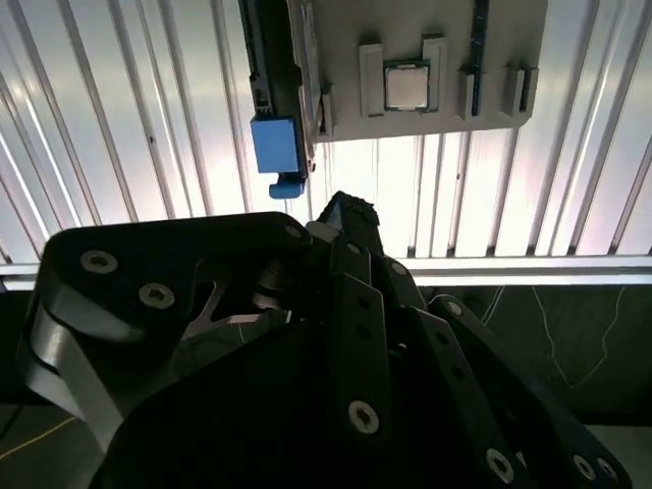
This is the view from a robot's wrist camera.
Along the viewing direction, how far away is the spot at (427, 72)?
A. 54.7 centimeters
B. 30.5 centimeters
B. 30.5 centimeters
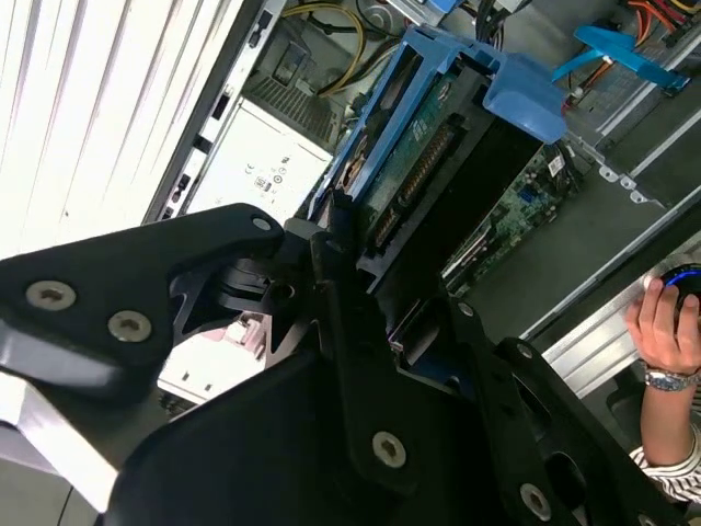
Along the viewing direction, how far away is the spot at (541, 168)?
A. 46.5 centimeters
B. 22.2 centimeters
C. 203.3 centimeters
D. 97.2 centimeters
A. 46.5 centimeters
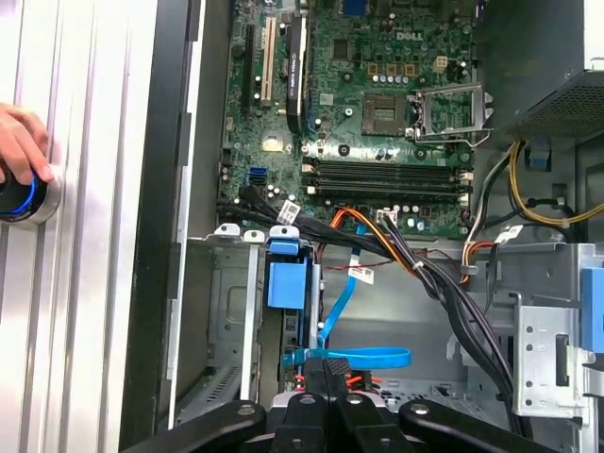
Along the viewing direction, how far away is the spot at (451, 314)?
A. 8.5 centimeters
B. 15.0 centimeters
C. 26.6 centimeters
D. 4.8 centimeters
C. 26.6 centimeters
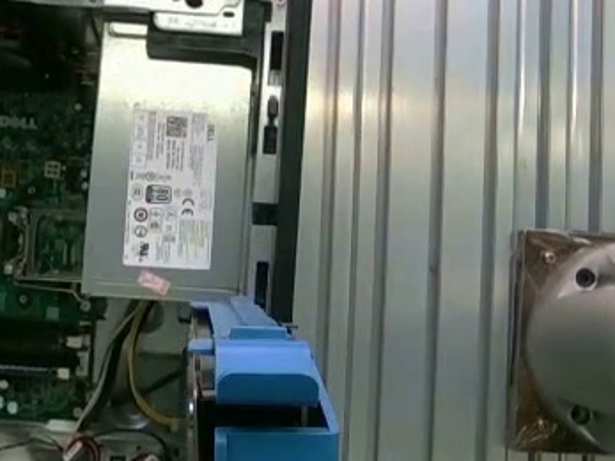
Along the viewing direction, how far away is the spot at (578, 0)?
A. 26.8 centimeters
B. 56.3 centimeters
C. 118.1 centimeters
B. 56.3 centimeters
